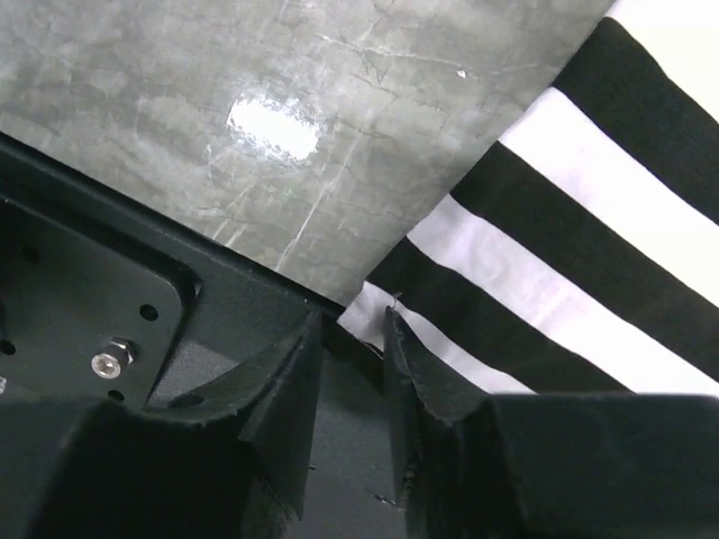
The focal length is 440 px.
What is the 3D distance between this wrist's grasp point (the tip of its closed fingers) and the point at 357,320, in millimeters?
4

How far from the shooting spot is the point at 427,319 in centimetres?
14.5

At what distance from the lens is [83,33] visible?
123mm

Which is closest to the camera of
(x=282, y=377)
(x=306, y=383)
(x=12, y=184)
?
(x=282, y=377)

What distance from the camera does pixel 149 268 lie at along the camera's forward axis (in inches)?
5.47

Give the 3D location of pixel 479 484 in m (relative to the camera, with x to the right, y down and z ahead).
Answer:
(0.009, 0.018, 0.037)

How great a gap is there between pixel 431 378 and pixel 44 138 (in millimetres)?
137

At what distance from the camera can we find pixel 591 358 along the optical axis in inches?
5.93

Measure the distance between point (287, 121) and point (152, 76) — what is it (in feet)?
0.133

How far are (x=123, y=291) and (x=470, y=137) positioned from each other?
0.119m

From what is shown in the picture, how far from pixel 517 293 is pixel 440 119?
0.200ft

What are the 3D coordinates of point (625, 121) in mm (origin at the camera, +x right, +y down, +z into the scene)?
(71, -41, 122)

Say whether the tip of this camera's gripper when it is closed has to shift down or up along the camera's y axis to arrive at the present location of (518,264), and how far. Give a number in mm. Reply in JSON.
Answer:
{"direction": "up", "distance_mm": 19}

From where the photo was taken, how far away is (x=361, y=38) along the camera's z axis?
4.68 inches

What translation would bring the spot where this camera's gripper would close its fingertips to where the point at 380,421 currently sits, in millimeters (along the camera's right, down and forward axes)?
(10, 40, 17)

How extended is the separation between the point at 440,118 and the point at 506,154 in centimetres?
2.1

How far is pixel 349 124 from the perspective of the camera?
128 millimetres

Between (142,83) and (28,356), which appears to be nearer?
(142,83)

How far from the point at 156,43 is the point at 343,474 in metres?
0.163

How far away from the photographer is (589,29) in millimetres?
115

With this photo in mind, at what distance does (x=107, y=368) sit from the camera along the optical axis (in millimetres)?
150

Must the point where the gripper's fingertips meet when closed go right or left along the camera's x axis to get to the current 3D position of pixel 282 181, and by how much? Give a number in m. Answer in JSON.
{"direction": "left", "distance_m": 0.021}

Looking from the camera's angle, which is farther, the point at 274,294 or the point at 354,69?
the point at 274,294

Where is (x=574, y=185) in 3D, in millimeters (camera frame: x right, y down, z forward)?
(61, -24, 129)

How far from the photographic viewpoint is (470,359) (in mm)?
150

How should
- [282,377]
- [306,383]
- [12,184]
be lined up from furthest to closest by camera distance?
[12,184] → [306,383] → [282,377]
